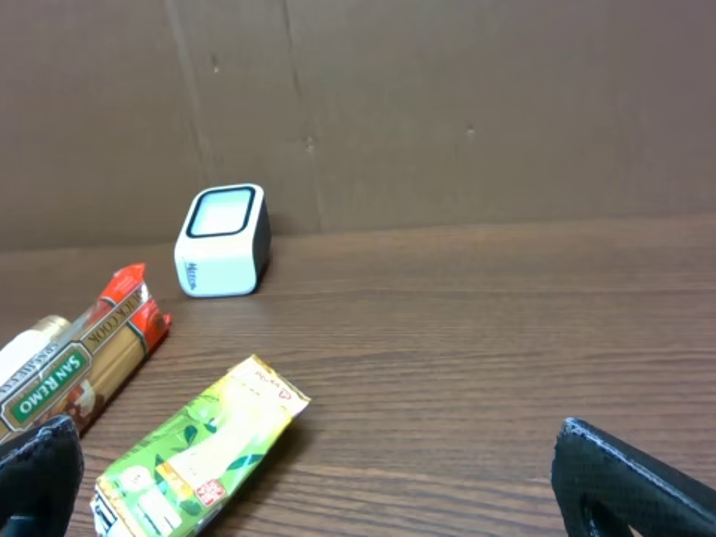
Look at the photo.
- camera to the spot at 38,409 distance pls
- 12.5 in
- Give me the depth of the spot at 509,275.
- 19.7 in
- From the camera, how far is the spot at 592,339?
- 15.6 in
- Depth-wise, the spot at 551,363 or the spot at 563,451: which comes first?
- The spot at 563,451
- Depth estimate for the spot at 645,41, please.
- 19.8 in
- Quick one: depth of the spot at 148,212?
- 27.2 in
